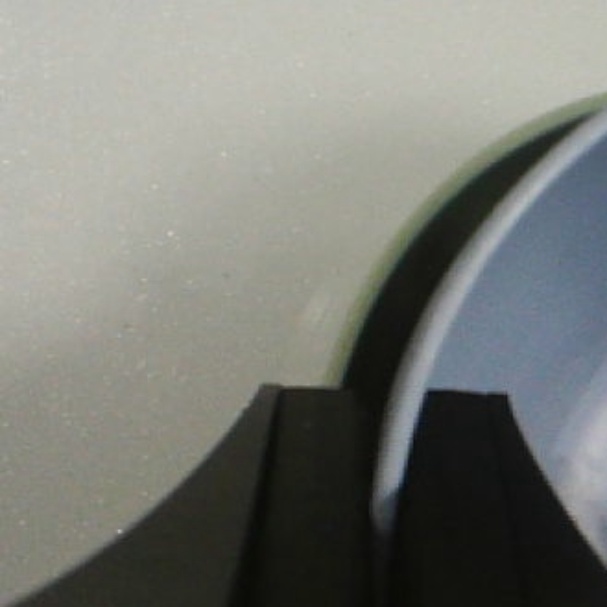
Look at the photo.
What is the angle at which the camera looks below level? 86°.
